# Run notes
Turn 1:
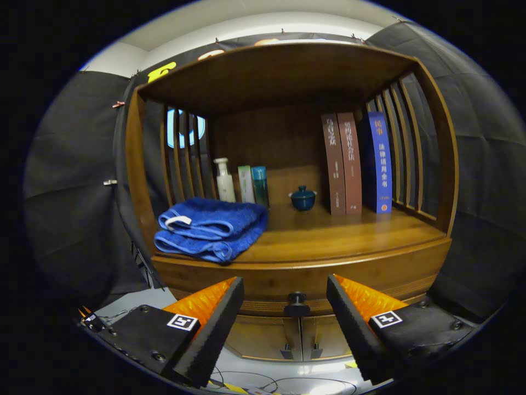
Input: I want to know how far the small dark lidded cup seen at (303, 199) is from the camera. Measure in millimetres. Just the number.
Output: 432
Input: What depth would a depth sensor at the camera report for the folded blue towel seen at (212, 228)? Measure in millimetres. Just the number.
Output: 276
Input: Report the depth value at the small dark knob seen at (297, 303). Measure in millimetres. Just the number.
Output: 203
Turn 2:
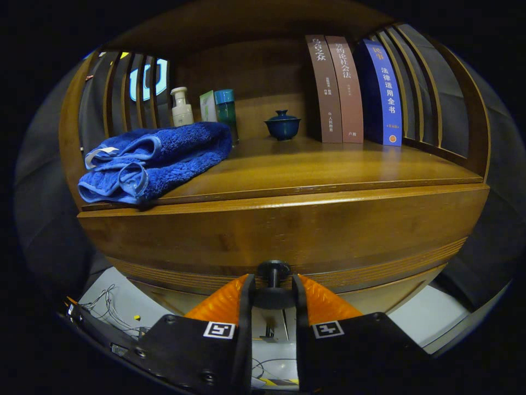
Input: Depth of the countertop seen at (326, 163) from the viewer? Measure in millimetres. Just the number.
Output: 156
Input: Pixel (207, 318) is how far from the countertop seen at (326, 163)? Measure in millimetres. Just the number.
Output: 164
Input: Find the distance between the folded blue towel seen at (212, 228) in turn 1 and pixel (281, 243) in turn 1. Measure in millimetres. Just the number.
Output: 115
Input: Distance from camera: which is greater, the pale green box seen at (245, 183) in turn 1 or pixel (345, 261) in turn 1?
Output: pale green box seen at (245, 183) in turn 1
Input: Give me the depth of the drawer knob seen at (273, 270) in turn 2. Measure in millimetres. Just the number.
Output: 124
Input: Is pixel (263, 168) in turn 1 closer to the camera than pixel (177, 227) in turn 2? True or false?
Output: false
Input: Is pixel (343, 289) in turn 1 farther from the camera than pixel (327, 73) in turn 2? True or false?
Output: false
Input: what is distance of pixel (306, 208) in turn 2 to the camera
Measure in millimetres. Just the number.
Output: 104
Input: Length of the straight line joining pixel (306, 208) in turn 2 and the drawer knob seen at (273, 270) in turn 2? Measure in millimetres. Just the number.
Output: 61
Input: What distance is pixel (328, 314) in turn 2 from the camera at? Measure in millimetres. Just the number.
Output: 71
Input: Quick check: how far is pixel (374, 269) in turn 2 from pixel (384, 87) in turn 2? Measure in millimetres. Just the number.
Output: 307
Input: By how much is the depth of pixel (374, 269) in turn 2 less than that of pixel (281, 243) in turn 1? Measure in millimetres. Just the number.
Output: 160
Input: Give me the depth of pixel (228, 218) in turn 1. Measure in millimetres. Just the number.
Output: 276
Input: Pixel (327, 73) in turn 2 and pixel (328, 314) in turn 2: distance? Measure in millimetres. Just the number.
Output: 339
